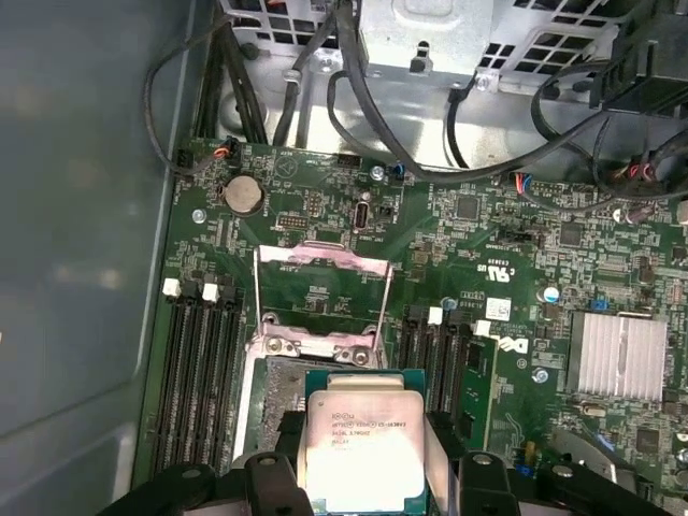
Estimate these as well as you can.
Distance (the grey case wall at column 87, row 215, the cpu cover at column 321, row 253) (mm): 111
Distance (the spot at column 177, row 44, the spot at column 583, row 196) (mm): 235
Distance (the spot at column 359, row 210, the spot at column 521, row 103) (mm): 122
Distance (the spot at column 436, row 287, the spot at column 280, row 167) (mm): 109
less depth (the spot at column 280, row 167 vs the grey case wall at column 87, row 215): grey case wall at column 87, row 215
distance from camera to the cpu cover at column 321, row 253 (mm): 230
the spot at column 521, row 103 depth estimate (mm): 253
